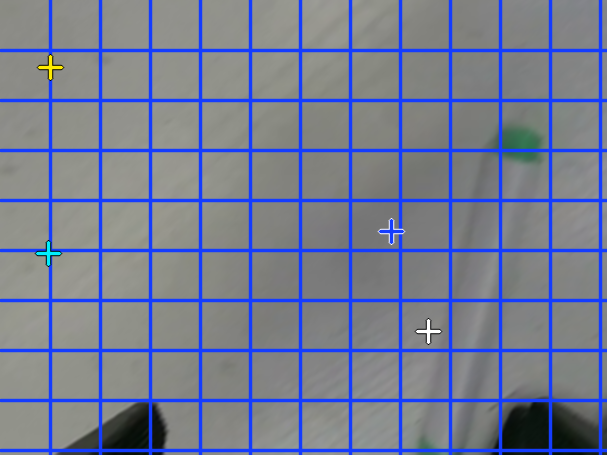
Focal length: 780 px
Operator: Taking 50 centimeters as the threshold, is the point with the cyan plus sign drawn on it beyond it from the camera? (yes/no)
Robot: no
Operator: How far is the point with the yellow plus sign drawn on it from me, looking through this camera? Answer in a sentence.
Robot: From the lens, the point with the yellow plus sign drawn on it is about 22.1 centimeters away.
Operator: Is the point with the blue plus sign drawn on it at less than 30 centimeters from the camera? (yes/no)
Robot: yes
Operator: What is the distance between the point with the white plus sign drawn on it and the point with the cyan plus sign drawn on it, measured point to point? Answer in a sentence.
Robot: The direct distance between the point with the white plus sign drawn on it and the point with the cyan plus sign drawn on it works out to 11.4 centimeters.
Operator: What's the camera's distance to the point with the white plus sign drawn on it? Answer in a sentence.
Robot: Looking through the camera, the point with the white plus sign drawn on it is about 22.0 centimeters away.
